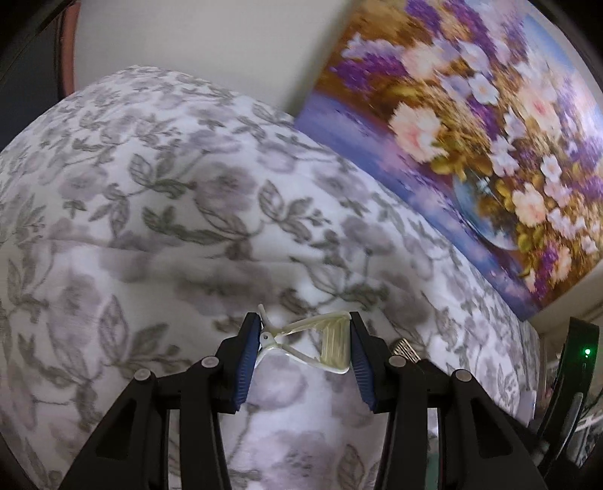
[request] Is the cream plastic hair clip near (x=328, y=343) or the point at (x=377, y=421) the nearer one?
[reply] cream plastic hair clip near (x=328, y=343)
[request] What's the length of the vector from the cream plastic hair clip near (x=328, y=343) to the point at (x=180, y=258) (metres)? Number only.
[reply] 0.117
[request] Give me the range from the camera to the patterned case near (x=405, y=347). [metres] Number only.
[reply] 0.178
[request] How far does the camera sit from the floral bedspread near (x=189, y=226) (metres)? Number only.
[reply] 0.179
[request] Straight-line distance, the floral bedspread near (x=189, y=226) to the patterned case near (x=405, y=347) (metres)? Number only.
[reply] 0.214
[request] Which is the far one, the point at (x=129, y=193) or the point at (x=258, y=134)?
[reply] point at (x=258, y=134)
[request] Give me the depth of the point at (x=322, y=269). [metres] Number only.
[reply] 0.185
